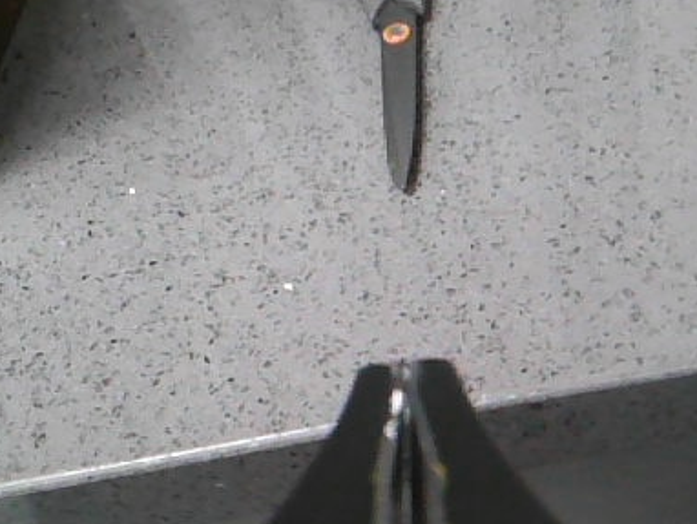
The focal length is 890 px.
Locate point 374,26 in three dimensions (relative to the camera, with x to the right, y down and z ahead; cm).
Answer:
(1.1, -9.6, 35.7)

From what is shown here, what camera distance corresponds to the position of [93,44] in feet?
1.335

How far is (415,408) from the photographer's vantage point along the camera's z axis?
100 millimetres

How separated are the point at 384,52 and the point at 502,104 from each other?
0.055 m

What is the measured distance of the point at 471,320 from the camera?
0.260 metres

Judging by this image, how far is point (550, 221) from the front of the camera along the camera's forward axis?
0.276m

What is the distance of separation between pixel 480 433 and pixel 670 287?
17.7cm

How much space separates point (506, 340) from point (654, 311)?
0.137ft

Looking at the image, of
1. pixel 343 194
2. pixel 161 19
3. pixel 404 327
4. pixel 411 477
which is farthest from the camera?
pixel 161 19

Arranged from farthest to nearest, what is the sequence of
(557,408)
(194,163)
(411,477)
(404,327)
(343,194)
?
(194,163), (343,194), (404,327), (557,408), (411,477)

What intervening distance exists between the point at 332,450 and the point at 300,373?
0.572 ft

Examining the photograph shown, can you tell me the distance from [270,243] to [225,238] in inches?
0.68

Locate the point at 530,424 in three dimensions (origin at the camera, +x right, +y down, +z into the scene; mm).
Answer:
(50, 45, 250)

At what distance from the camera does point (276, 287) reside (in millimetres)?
288

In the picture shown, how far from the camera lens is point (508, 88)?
32.1 centimetres

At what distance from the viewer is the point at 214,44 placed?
0.385 metres

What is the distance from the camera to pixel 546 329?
252 millimetres

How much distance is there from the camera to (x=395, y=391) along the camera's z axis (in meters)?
0.104

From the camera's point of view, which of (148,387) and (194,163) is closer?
(148,387)

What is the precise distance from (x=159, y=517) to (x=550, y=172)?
0.161 meters

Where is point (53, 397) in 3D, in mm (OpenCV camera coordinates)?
(-88, 40, 282)

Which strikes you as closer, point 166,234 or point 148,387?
point 148,387

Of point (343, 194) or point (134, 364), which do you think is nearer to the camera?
point (134, 364)
